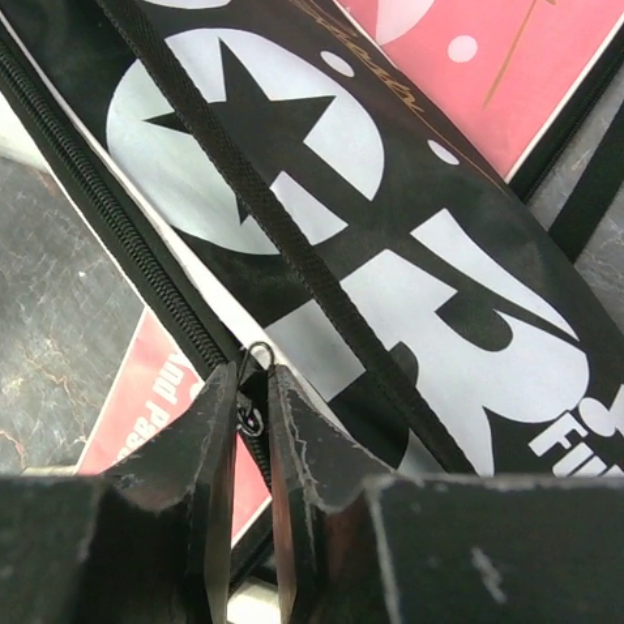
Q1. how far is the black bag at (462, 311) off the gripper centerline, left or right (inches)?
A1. 3 inches right or so.

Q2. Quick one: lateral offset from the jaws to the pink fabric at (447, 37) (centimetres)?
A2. Something like 11 centimetres right.

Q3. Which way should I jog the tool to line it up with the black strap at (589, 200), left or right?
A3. From what I can see, right.

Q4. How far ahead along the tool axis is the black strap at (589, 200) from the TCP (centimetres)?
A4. 14 centimetres along the approach axis.

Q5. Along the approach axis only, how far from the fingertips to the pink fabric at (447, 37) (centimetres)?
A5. Roughly 24 centimetres.

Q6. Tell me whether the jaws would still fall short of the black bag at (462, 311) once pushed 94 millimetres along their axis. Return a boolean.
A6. false

